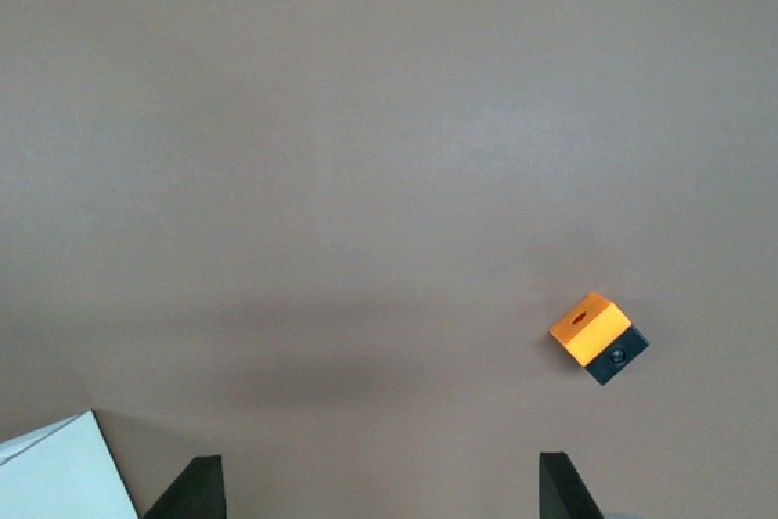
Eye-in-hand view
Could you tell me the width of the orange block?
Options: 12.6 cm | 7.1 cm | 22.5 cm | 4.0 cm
7.1 cm
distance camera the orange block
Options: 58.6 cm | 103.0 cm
58.6 cm
